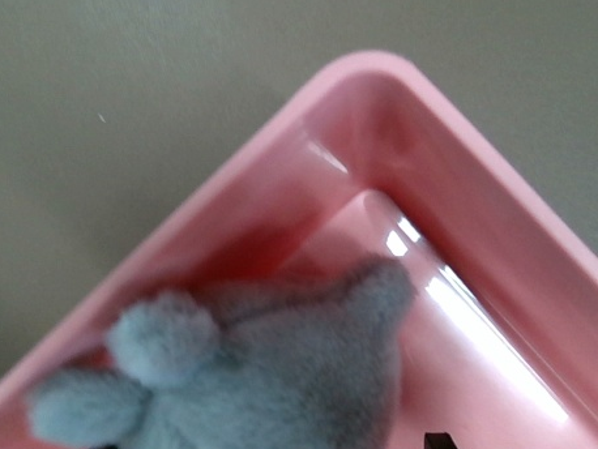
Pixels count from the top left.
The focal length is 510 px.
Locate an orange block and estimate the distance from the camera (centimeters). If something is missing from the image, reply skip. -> skip
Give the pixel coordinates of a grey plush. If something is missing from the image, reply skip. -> (260,423)
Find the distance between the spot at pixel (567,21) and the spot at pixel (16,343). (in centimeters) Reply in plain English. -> They're about 26.5 centimetres apart.
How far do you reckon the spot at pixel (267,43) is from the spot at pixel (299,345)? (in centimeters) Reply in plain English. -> Straight line: 13.4 centimetres.
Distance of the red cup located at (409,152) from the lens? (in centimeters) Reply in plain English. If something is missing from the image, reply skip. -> skip
